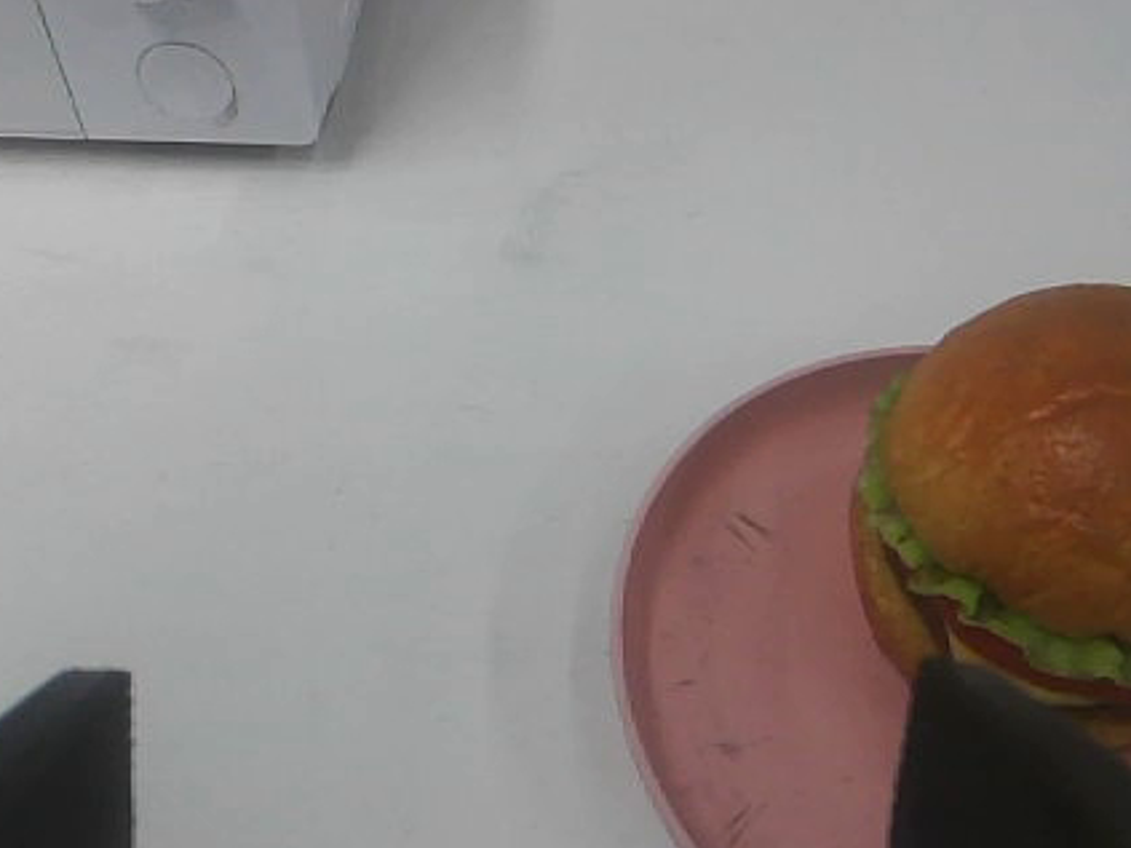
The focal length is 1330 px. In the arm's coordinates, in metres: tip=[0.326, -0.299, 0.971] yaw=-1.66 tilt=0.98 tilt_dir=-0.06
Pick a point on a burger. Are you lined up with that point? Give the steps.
Burger: at (1097, 506)
Going straight down, the gripper lands: below the picture
Offset right in the picture ~ 0.130 m
Offset up in the picture ~ 0.115 m
Picture right, in the arm's axes = (cos(yaw), sin(yaw)) = (cos(-1.66), sin(-1.66)) = (-0.089, -0.996)
Picture up, in the arm's axes = (-sin(yaw), cos(yaw)) = (0.996, -0.089)
Move = offset right * picture right + offset up * picture up = 0.130 * (-0.089, -0.996) + 0.115 * (0.996, -0.089) = (0.103, -0.140) m
Goal = tip + move = (0.326, -0.299) + (0.103, -0.140) = (0.429, -0.439) m
Distance to move = sqrt(0.103**2 + (-0.140)**2) = 0.174 m
Lined up (within 0.02 m)? 0.174 >= 0.02, so no
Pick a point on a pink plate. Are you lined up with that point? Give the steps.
Pink plate: at (758, 680)
Going straight down, the gripper lands: below the picture
Offset right in the picture ~ 0.066 m
Offset up in the picture ~ 0.114 m
Picture right, in the arm's axes = (cos(yaw), sin(yaw)) = (cos(-1.66), sin(-1.66)) = (-0.089, -0.996)
Picture up, in the arm's axes = (-sin(yaw), cos(yaw)) = (0.996, -0.089)
Move = offset right * picture right + offset up * picture up = 0.066 * (-0.089, -0.996) + 0.114 * (0.996, -0.089) = (0.108, -0.076) m
Goal = tip + move = (0.326, -0.299) + (0.108, -0.076) = (0.434, -0.375) m
Distance to move = sqrt(0.108**2 + (-0.076)**2) = 0.132 m
Lined up (within 0.02 m)? 0.132 >= 0.02, so no
